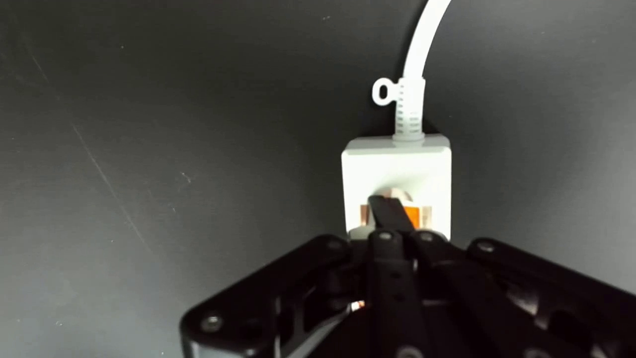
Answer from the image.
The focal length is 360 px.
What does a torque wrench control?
How tightly a fastener is turned

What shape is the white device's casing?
Rectangular with rounded corners

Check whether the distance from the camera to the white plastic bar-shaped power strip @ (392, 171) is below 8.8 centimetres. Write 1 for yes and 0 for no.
0

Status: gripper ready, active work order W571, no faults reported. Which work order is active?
W571

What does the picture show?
A black gripper is positioned over a white corded electrical device with an orange part, lying on a dark, scratched surface.

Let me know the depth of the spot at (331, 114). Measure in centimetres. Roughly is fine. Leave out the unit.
20

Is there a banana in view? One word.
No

